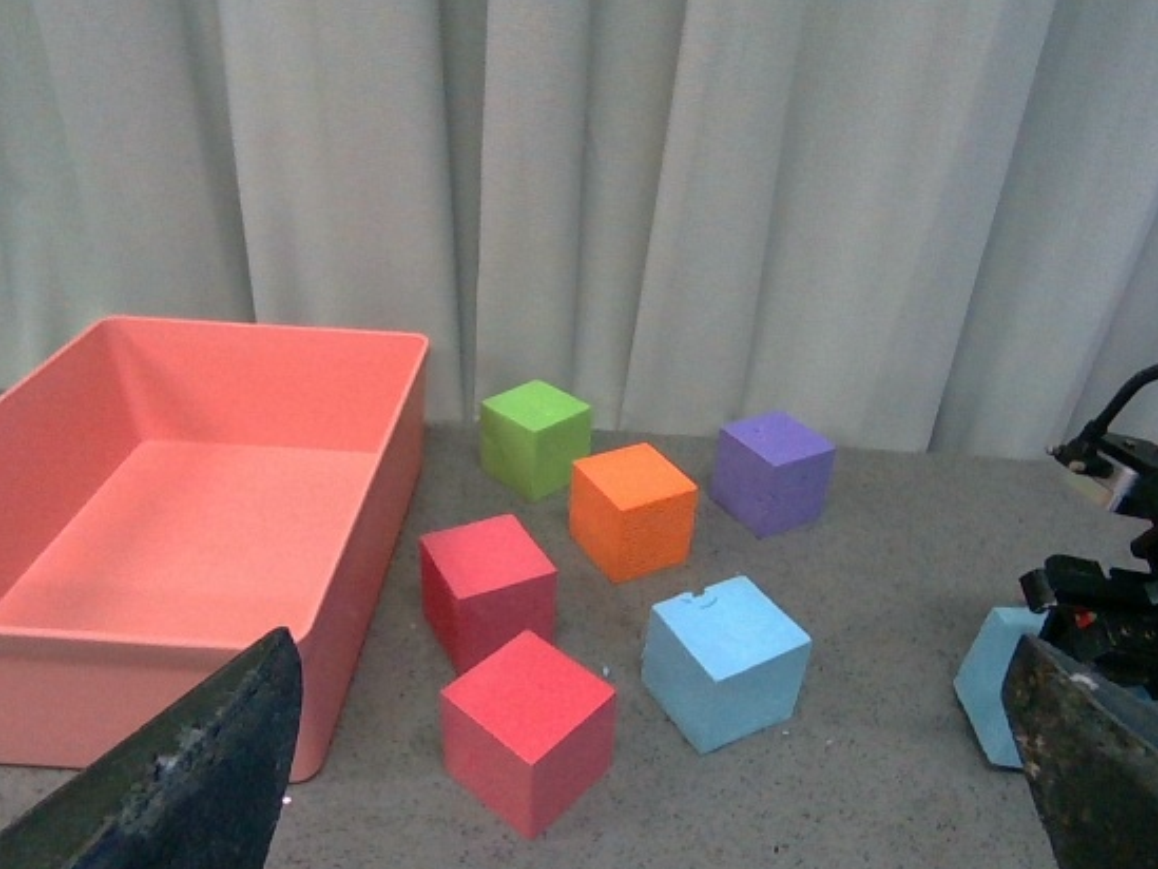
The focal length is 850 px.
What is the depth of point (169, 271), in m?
0.663
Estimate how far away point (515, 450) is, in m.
0.617
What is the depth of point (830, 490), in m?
0.669
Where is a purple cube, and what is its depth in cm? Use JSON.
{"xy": [773, 465], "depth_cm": 57.2}
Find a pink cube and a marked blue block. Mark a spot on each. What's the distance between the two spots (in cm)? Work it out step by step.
Pink cube: at (530, 718), depth ≈ 37.6 cm
Marked blue block: at (726, 654), depth ≈ 41.8 cm
Gap in the image plane ≈ 9.8 cm
Depth gap = 41.8 − 37.6 = 4.2 cm
Straight-line distance = √(gap in the image plane² + depth gap²) = √(9.8² + 4.2²) = 10.7 cm
